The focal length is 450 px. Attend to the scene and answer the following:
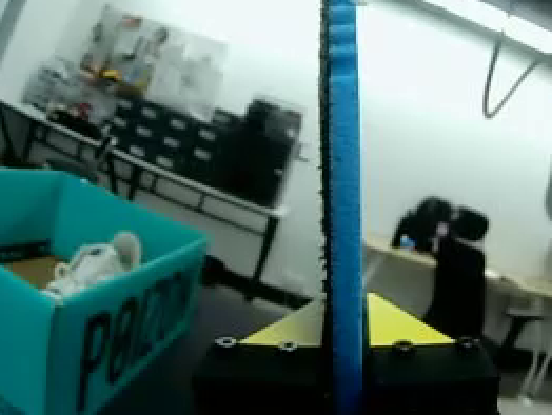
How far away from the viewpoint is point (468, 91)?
3.027 m

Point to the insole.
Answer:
[342,165]

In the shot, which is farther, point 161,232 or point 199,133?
point 199,133

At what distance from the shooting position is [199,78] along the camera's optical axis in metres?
2.925

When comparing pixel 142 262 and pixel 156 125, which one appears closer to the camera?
pixel 142 262

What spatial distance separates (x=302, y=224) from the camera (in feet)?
10.542

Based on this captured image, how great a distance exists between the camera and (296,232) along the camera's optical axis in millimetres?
3226

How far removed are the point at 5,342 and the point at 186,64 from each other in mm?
2890

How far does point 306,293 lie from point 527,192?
1.847m

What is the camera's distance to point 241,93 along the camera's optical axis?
3197 millimetres

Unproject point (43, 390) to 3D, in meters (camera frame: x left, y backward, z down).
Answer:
(0.184, -0.293, 0.148)

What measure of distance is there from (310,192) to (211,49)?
1301mm

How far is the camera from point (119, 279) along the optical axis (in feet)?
1.262

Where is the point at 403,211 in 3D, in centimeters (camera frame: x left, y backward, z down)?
(-91.3, -312.6, 4.2)

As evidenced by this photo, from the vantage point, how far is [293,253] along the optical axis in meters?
3.242

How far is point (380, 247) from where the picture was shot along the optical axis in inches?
103.92

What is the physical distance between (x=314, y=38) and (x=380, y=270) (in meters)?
1.793

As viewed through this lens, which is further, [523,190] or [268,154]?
[523,190]
